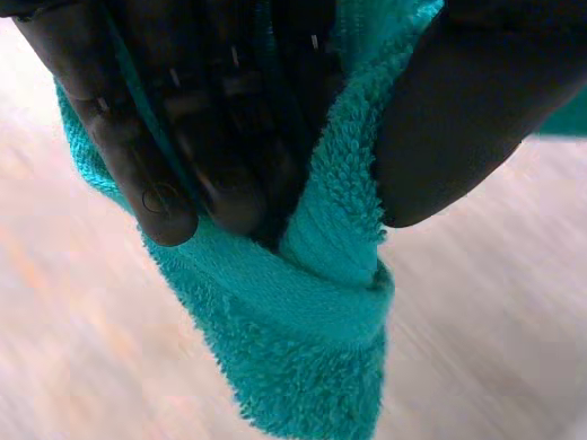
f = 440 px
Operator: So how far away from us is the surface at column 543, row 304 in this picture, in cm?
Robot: Its depth is about 56.4 centimetres.
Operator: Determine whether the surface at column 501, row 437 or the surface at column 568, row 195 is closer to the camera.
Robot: The surface at column 501, row 437, by the look of it.
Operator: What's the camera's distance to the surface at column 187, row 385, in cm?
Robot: That's 52.7 centimetres.
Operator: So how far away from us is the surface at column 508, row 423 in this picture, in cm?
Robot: Maybe 51.5 centimetres.
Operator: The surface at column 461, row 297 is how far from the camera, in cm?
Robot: 56.6 centimetres or so.
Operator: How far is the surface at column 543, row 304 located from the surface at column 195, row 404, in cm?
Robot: Straight line: 45.4 centimetres.
